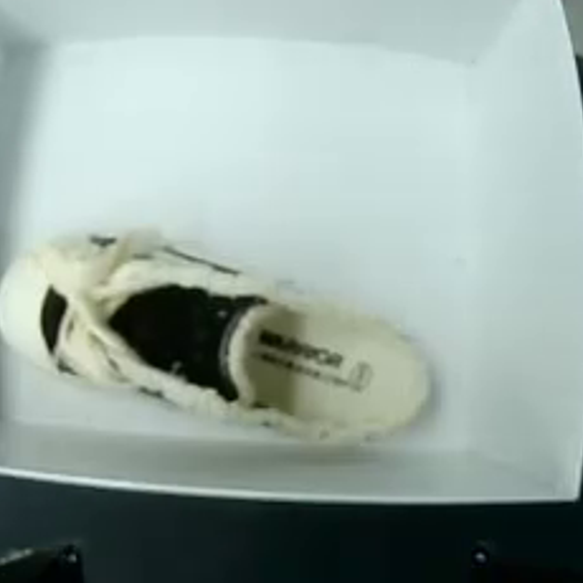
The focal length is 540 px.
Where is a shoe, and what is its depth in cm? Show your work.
Pixel: (138, 315)
Endpoints: (192, 412), (234, 271)
Size in the image = sqrt((234 - 192)**2 + (412 - 271)**2) = 147 px
Real size ~ 7.8 cm
Distance from the camera = focal length * real size / size in the image = 540 * 7.8 / 147 = 28.7 cm
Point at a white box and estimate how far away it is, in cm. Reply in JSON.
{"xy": [323, 95], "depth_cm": 34.1}
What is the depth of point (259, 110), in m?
0.341
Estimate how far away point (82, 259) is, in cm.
26.6
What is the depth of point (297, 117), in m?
0.341
